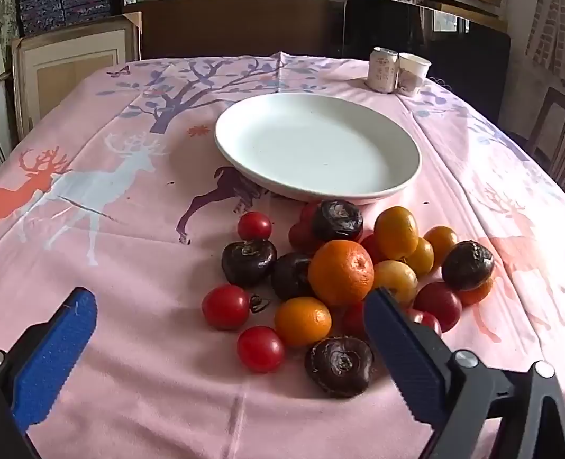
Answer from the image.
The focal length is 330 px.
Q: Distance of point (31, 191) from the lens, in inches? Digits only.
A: 11.7
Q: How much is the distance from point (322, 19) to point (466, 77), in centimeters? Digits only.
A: 77.5
